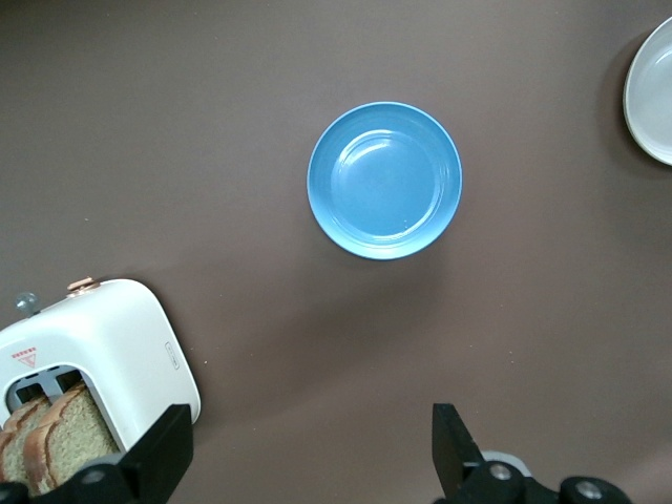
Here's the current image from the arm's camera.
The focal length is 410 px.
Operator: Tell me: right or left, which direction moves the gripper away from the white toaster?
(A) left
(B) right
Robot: (B) right
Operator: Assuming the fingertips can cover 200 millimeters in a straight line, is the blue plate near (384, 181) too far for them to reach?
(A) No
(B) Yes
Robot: (B) Yes
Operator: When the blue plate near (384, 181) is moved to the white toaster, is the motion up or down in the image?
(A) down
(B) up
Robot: (A) down
